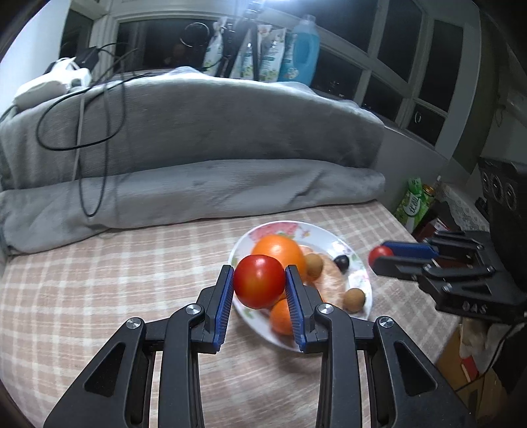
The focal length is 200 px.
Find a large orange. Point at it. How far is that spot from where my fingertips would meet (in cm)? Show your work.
Where the fingertips would meet: at (259, 271), depth ~ 13.1 cm
Large orange: at (280, 247), depth ~ 20.1 cm
Ahead = object depth - fingertip depth = 20.1 - 13.1 = 7.0 cm
Right of the fingertips ~ 2.1 cm
Down from the fingertips ~ -0.6 cm
Total distance = sqrt(ahead**2 + right**2 + down**2) = sqrt(7.0**2 + 2.1**2 + (-0.6)**2) = 7.3 cm
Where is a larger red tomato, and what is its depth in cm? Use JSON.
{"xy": [259, 280], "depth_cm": 10.7}
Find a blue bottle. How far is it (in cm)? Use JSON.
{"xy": [302, 49], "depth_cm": 48.1}
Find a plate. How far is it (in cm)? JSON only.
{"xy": [313, 236], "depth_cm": 28.5}
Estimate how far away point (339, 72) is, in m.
1.004
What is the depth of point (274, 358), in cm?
16.8
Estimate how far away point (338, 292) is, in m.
0.214
